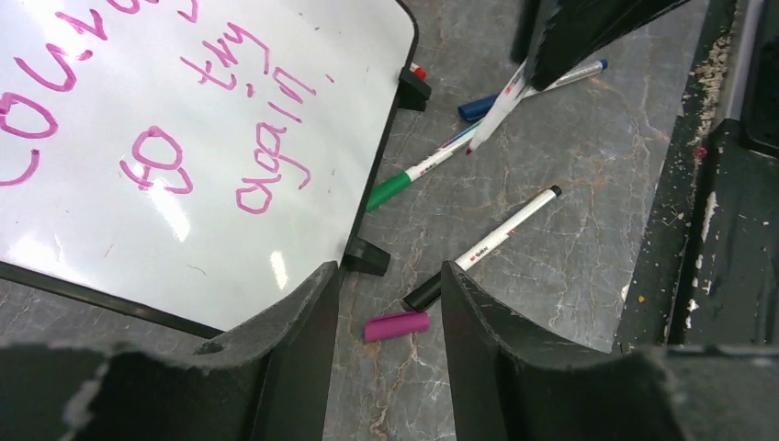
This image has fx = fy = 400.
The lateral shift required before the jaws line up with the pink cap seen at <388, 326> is 3 millimeters to the left.
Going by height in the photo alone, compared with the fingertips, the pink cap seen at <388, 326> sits lower.
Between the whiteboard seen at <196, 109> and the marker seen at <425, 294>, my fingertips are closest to the marker.
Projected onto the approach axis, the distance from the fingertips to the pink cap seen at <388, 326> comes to 29 millimeters.
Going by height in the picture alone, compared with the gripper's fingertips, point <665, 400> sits lower.
